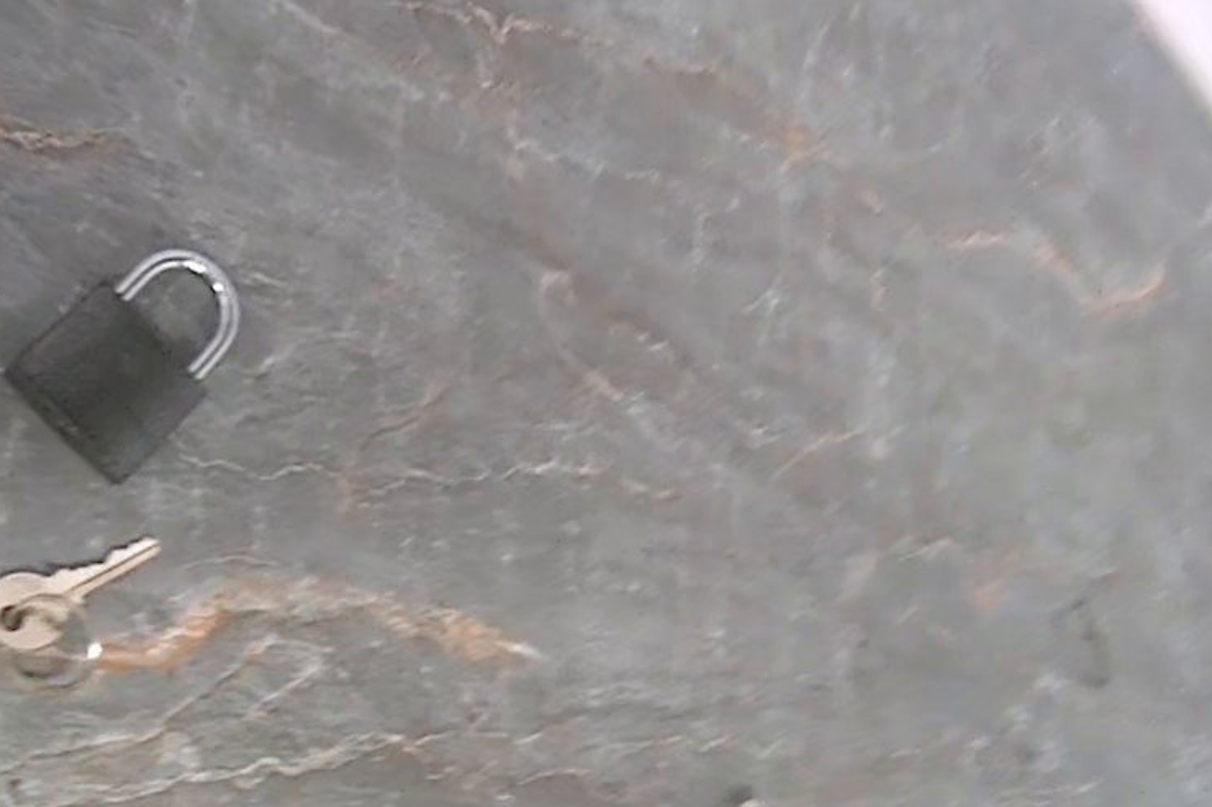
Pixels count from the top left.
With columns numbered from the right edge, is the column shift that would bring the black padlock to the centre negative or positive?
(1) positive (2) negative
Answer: (2)
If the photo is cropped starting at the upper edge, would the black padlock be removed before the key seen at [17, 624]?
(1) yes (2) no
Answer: (1)
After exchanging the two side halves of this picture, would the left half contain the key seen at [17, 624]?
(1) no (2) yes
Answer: (1)
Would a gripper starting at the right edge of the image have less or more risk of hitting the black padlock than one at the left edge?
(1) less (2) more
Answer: (1)
